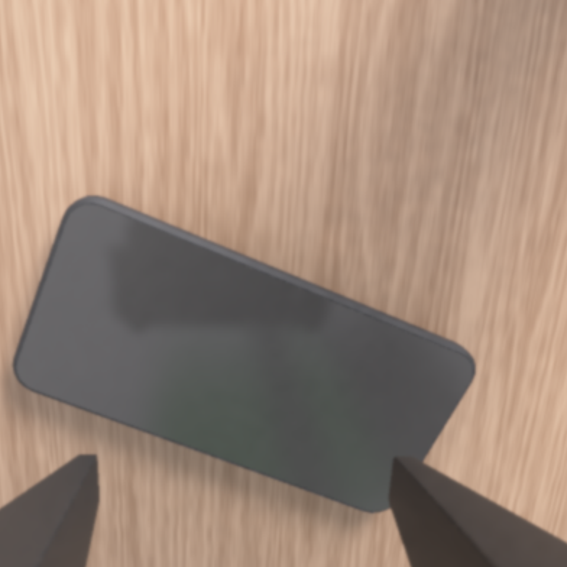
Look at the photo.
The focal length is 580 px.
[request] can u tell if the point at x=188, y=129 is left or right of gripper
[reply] Confirmed: left.
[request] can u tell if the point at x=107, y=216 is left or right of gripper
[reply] Confirmed: left.
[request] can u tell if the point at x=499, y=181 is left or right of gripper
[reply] Confirmed: right.
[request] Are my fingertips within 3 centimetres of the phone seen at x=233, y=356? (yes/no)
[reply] No.
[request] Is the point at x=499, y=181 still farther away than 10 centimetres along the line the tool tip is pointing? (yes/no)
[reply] No.
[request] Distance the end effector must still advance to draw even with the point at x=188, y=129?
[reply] I'd say 6.6 centimetres.
